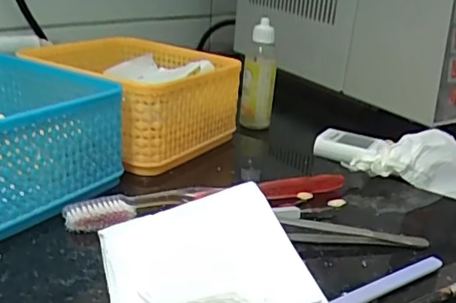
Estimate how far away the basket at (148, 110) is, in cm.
42.8
